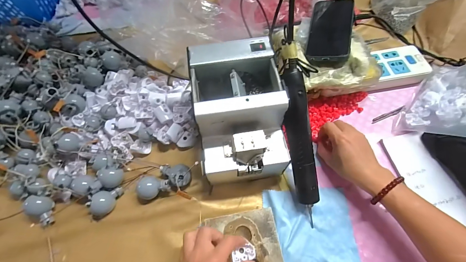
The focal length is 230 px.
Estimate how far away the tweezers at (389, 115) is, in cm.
44.4
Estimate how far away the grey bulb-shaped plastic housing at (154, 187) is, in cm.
36.7
